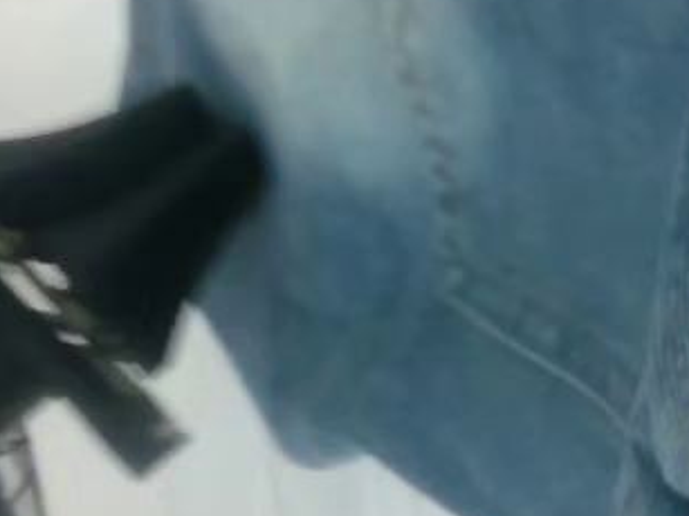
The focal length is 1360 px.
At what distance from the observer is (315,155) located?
1.135ft

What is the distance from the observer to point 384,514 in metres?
0.437

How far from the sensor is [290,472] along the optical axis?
509 millimetres

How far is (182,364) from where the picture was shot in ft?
1.989

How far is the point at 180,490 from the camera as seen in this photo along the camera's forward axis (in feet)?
2.112

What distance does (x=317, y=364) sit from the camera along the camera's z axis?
36.3cm

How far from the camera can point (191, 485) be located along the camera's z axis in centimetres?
62.4

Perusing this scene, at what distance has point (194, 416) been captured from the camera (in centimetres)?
60.3

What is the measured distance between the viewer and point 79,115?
2.225 ft
